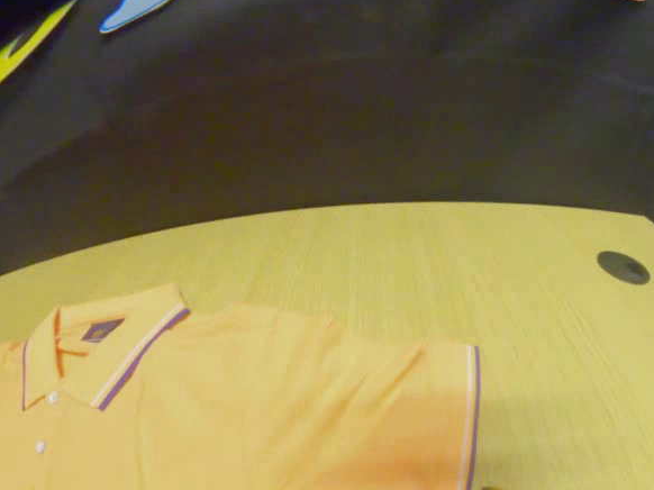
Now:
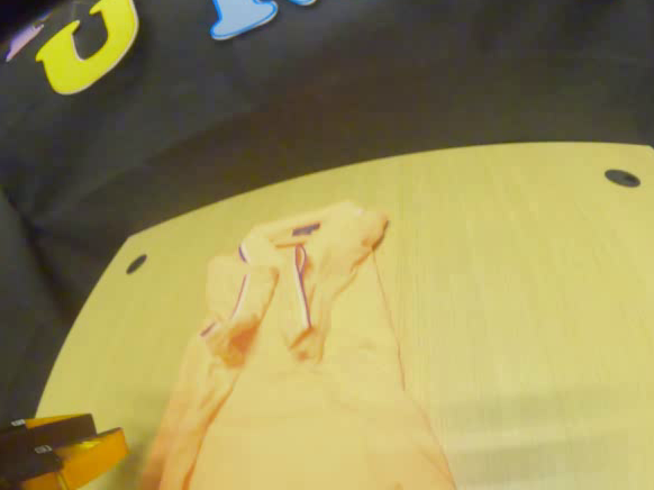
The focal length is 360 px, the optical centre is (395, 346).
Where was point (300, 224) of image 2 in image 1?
[105, 316]
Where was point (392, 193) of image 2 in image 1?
[241, 271]
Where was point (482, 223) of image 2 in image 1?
[371, 353]
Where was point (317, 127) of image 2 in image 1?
[176, 157]
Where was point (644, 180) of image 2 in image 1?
out of view
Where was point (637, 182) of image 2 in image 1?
[647, 272]
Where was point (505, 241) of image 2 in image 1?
[409, 408]
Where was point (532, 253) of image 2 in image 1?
[466, 449]
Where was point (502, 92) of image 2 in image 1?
[455, 116]
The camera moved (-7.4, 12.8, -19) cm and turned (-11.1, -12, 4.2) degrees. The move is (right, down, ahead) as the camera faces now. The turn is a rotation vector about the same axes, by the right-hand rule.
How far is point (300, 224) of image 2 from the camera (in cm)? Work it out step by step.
In image 1: (105, 316)
Lens distortion: too large to triangulate
Estimated depth ≈ 46.8 cm
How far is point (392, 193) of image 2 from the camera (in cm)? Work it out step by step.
In image 1: (241, 271)
Lens distortion: too large to triangulate
Estimated depth ≈ 47.1 cm
